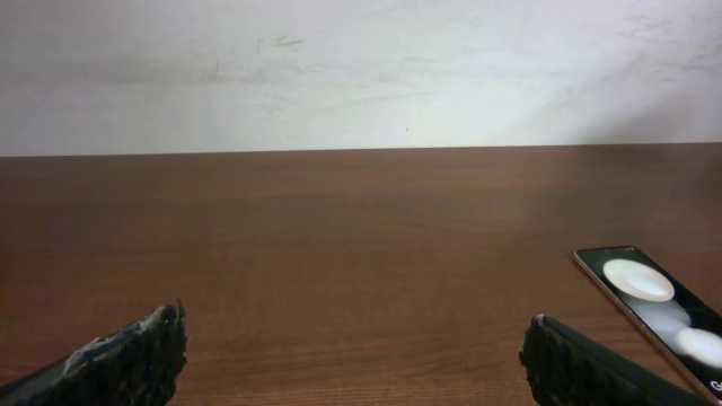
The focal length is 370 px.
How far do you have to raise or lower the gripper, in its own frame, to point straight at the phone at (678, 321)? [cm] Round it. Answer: down 15 cm
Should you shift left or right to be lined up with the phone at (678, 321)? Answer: right
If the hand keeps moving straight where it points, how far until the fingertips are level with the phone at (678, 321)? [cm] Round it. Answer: 16 cm
